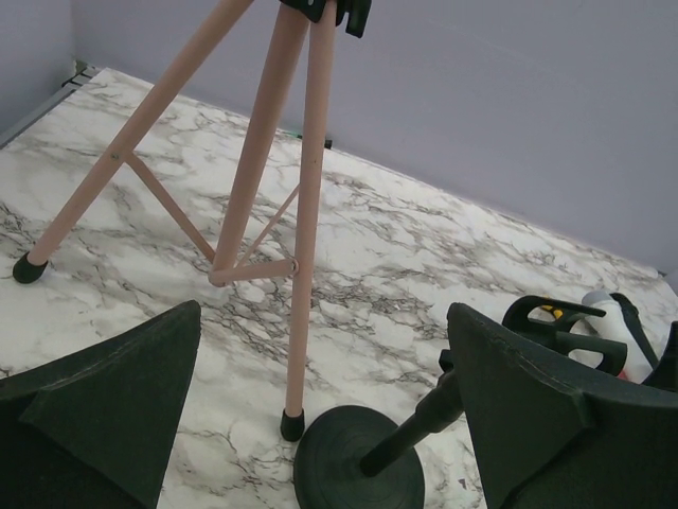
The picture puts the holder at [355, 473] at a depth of 32.2 cm.
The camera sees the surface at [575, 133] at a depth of 68.9 cm.
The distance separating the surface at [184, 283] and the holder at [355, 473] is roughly 23.4 cm.
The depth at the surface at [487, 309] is 56.2 cm.
